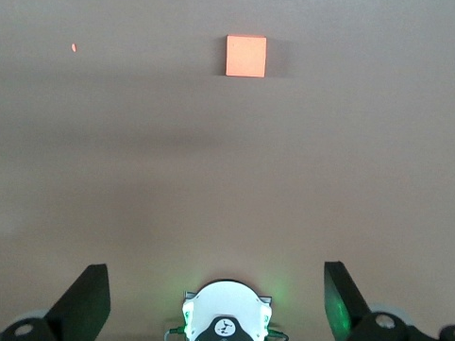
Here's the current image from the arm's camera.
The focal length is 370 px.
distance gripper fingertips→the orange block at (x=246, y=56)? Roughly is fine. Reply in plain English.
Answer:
Distance from the claw tips to the orange block at (x=246, y=56) is estimated at 18 inches.
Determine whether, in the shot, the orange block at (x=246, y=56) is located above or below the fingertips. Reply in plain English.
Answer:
In the shot, the orange block at (x=246, y=56) is above the fingertips.
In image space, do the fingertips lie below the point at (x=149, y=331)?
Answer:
No.
